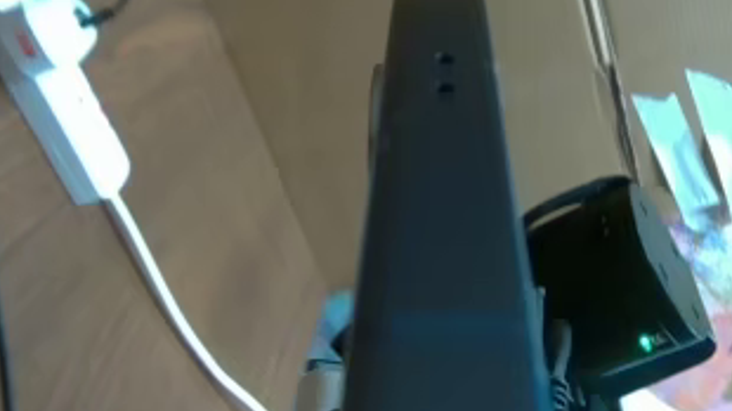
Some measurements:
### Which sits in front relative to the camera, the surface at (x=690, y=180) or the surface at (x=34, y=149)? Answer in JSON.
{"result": "surface at (x=34, y=149)"}

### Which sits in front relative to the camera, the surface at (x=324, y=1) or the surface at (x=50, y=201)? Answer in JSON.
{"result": "surface at (x=50, y=201)"}

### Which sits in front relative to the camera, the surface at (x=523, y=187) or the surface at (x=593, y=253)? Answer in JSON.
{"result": "surface at (x=593, y=253)"}

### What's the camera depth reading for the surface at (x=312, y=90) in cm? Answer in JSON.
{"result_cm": 96}

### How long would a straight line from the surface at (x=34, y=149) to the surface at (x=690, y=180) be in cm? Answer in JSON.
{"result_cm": 75}

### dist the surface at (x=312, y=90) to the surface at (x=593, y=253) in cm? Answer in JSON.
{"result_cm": 75}

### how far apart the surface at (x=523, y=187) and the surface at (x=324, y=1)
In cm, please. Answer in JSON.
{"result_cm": 34}

